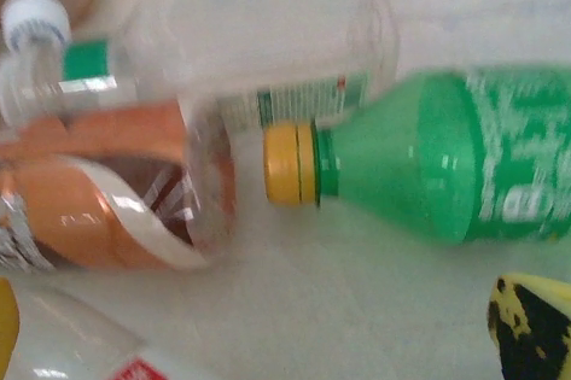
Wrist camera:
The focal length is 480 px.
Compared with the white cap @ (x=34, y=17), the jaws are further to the right in the image.
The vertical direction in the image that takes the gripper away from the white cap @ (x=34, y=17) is down.
